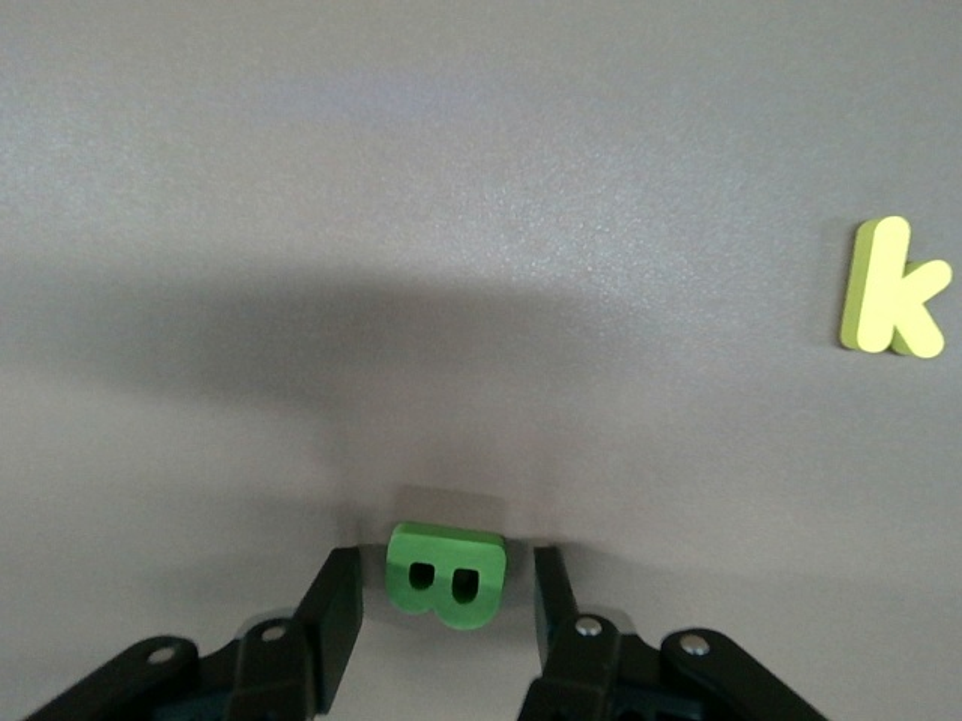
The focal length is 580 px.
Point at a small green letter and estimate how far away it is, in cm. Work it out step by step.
Location: (445, 571)
Opposite edges: (386, 569), (503, 584)
Span in pixels = √((503 − 386)² + (584 − 569)²) = 118 px
Actual span ≈ 2.9 cm
Distance from the camera = focal length × actual span / span in pixels = 580 × 2.9 / 118 = 14.3 cm
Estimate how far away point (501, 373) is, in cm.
14.9
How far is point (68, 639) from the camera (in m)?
0.157
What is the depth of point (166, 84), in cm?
14.0
